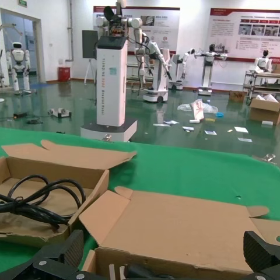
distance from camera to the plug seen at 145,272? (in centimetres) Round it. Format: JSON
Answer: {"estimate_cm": 26}
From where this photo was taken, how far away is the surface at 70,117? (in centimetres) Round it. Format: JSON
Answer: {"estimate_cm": 416}
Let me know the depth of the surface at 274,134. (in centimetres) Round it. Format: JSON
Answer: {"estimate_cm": 372}
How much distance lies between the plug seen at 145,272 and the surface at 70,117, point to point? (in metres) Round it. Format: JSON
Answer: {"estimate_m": 4.13}
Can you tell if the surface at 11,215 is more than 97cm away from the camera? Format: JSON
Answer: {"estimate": false}
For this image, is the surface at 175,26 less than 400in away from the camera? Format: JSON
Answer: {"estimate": true}
